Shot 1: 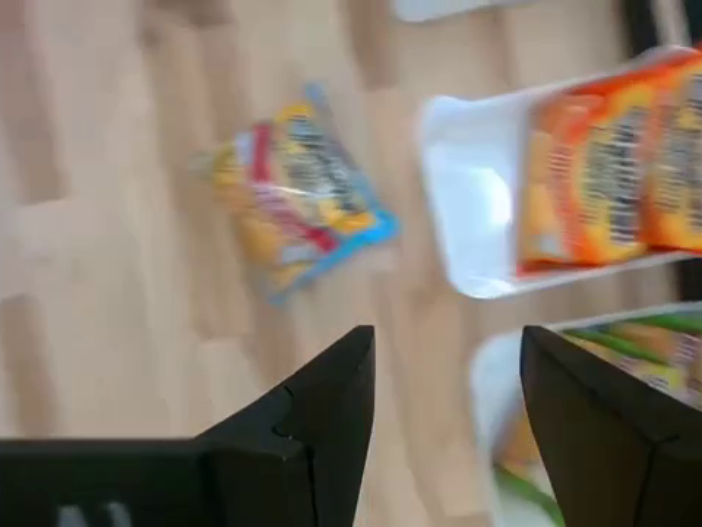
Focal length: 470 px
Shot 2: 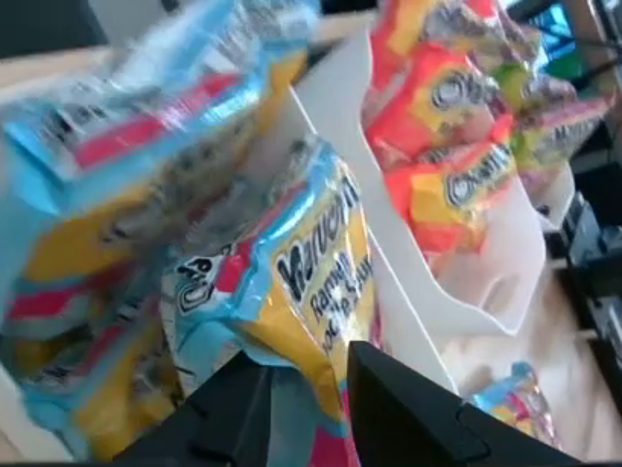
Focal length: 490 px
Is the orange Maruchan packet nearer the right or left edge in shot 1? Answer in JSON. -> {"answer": "right"}
